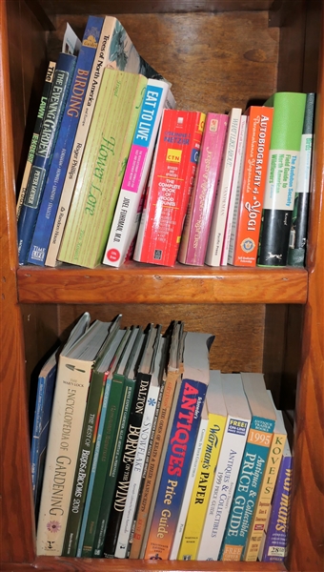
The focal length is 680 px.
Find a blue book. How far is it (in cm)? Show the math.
Location: (64, 142)
Opposite edges: (35, 262), (96, 16)
Span in pixels = sqrt((96 - 35)**2 + (262 - 16)**2) = 253 px
Physical span ~ 27.7 cm
Depth = focal length * physical span / span in pixels = 680 * 27.7 / 253 = 74.5 cm
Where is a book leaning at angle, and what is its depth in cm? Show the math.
Location: (116, 60)
Opposite edges: (46, 264), (124, 28)
Span in pixels = sqrt((124 - 46)**2 + (264 - 28)**2) = 249 px
Physical span ~ 27.2 cm
Depth = focal length * physical span / span in pixels = 680 * 27.2 / 249 = 74.3 cm
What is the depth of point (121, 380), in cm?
76.1
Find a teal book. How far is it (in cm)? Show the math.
Location: (249, 466)
Opposite edges: (233, 560), (262, 375)
Span in pixels = sqrt((262 - 233)**2 + (560 - 375)**2) = 187 px
Physical span ~ 21.6 cm
Depth = focal length * physical span / span in pixels = 680 * 21.6 / 187 = 78.5 cm
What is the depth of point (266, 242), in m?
0.76
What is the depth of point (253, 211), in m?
0.76
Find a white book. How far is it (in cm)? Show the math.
Location: (66, 437)
Opposite edges: (45, 553), (96, 320)
Span in pixels = sqrt((96 - 45)**2 + (553 - 320)**2) = 239 px
Physical span ~ 27.2 cm
Depth = focal length * physical span / span in pixels = 680 * 27.2 / 239 = 77.4 cm
